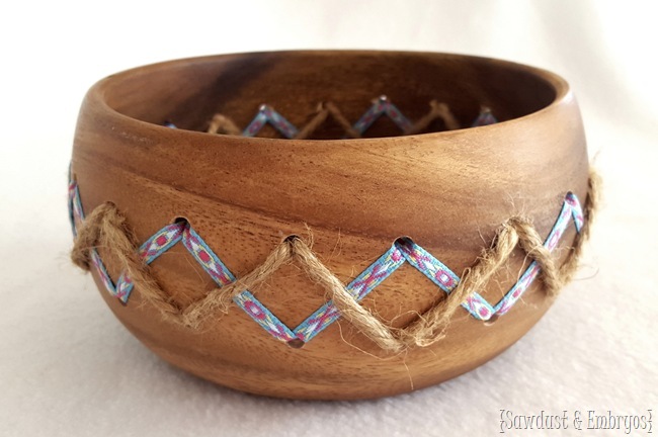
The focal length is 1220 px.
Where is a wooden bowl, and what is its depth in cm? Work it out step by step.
Location: (326, 205)
Endpoints: (75, 213), (585, 193)
Size in pixels = sqrt((585 - 75)^2 + (213 - 193)^2) = 510 px
Actual size: about 16.6 cm
Distance from the camera = focal length * actual size / size in pixels = 1220 * 16.6 / 510 = 39.7 cm
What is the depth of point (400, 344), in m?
0.39
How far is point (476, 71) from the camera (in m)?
0.53
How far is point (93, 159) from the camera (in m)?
0.41
